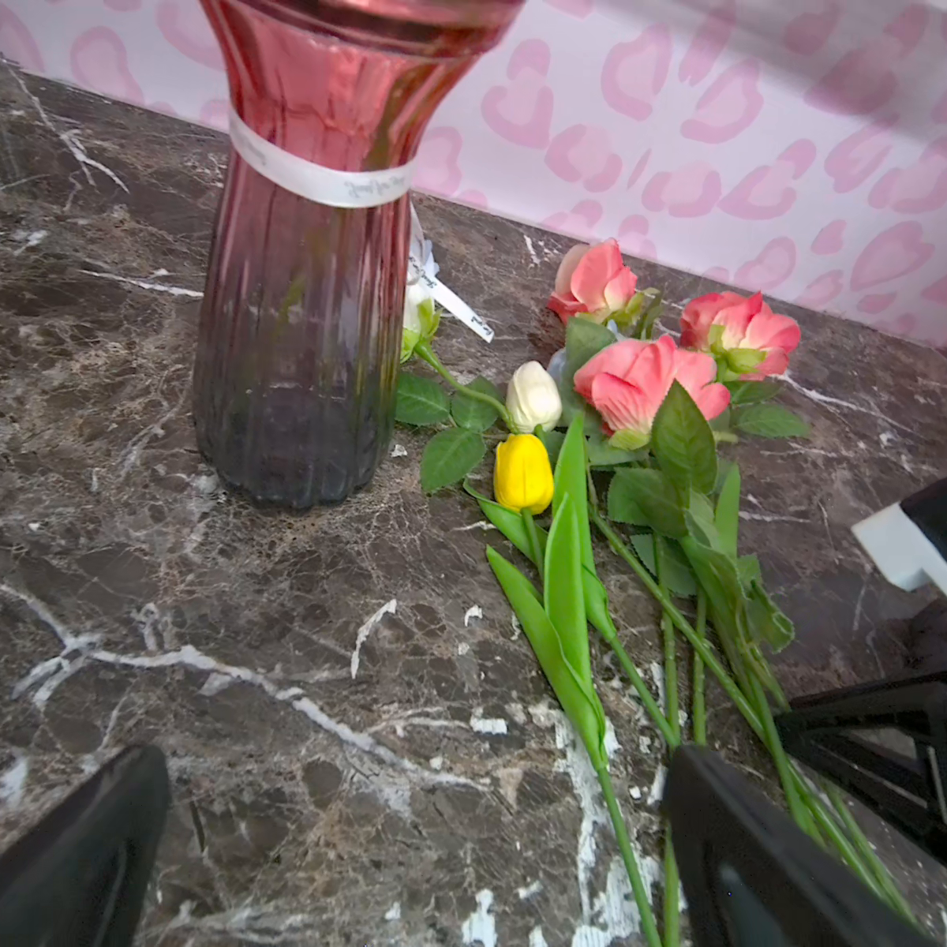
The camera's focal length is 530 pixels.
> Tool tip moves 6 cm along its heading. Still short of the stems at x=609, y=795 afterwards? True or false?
True.
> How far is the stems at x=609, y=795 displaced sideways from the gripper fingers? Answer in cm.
Right by 8.7 cm.
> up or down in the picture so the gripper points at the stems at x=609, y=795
Down.
